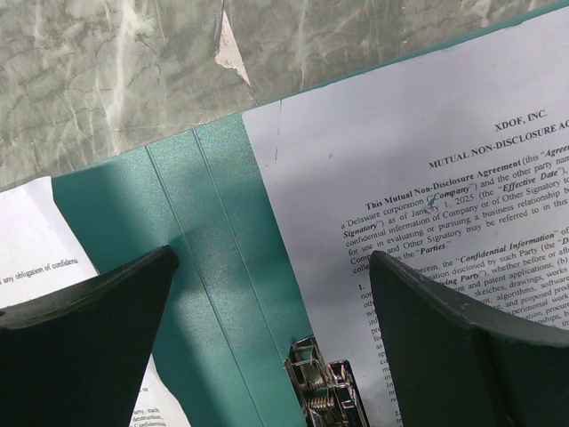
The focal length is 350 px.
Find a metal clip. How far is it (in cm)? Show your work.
Location: (324, 386)
Endpoints: (297, 397), (352, 376)
Apparent size = √((352 - 297)² + (397 - 376)²) = 59 px
Actual size ≈ 2.8 cm
Distance = focal length · actual size / apparent size = 350 · 2.8 / 59 = 16.6 cm
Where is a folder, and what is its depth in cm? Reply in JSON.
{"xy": [187, 191], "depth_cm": 14.5}
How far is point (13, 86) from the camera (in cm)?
13.7
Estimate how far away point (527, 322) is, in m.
0.08
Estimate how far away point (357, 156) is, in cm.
14.0
